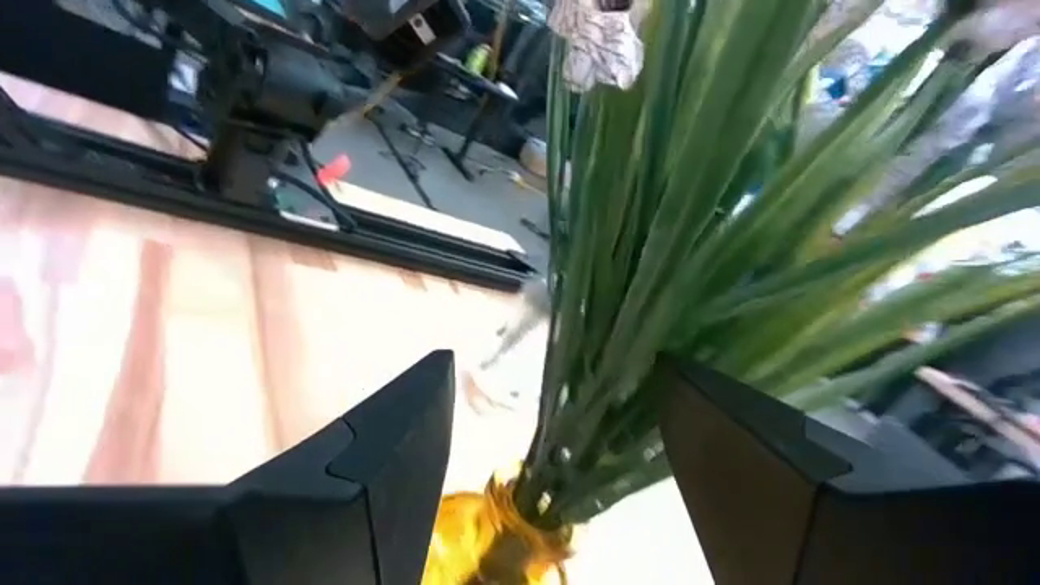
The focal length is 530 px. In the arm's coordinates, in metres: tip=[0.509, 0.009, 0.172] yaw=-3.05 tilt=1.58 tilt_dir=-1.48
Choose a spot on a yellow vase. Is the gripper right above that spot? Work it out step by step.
Yellow vase: at (506, 537)
Spot straight below the gripper: (568, 377)
Gap right in the picture ~ 0.013 m (measured parallel to the ground, though from here the point appears left of the landing spot)
Gap up in the picture ~ 0.013 m (measured parallel to the ground, though from here the point appears below the landing spot)
Picture right, in the arm's axes = (cos(yaw), sin(yaw)) = (cos(-3.05), sin(-3.05)) = (-0.996, -0.091)
Picture up, in the arm's axes = (-sin(yaw), cos(yaw)) = (0.091, -0.996)
Move = gap right * picture right + gap up * picture up = 0.013 * (-0.996, -0.091) + 0.013 * (0.091, -0.996) = (-0.012, -0.014) m
Target = tip + move = (0.509, 0.009) + (-0.012, -0.014) = (0.497, -0.005) m
Distance to move = sqrt((-0.012)**2 + (-0.014)**2) = 0.018 m
Lined up (within 0.02 m)? 0.018 < 0.02, so yes
